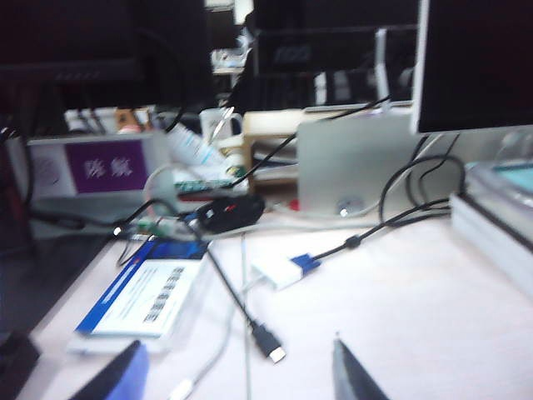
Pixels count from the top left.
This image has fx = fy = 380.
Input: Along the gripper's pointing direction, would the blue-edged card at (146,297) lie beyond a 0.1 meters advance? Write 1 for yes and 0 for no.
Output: 1
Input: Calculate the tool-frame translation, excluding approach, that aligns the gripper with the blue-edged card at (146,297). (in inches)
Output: The sideways and vertical offset from the gripper's axis to the blue-edged card at (146,297) is 5 inches to the left and 8 inches down.
